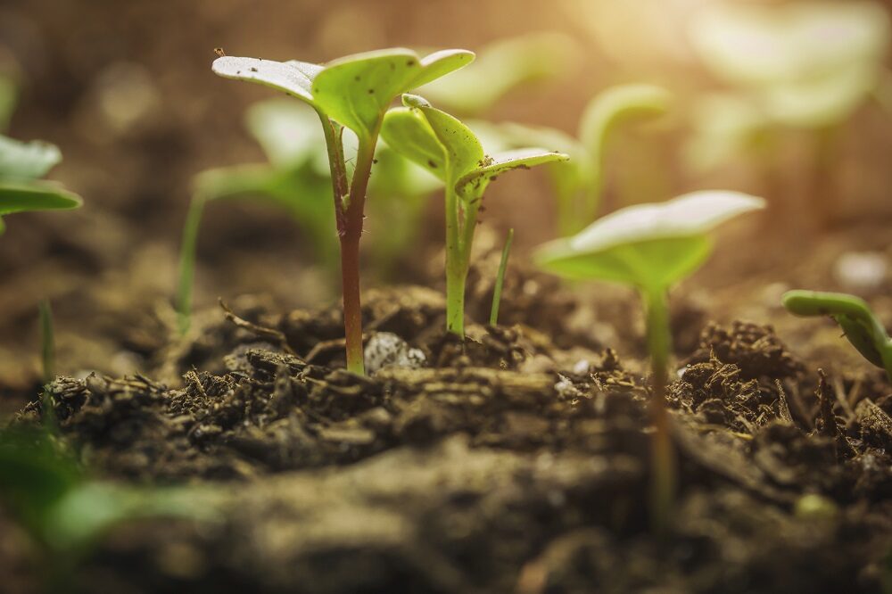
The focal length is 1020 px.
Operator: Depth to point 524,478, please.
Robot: about 5.0 inches
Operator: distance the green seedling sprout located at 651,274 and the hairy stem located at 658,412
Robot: about 0.7 inches
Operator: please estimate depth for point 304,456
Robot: about 5.2 inches
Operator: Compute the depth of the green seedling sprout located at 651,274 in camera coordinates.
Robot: about 4.9 inches
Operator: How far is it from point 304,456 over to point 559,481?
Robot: about 1.3 inches
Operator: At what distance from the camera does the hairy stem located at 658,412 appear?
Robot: about 5.0 inches
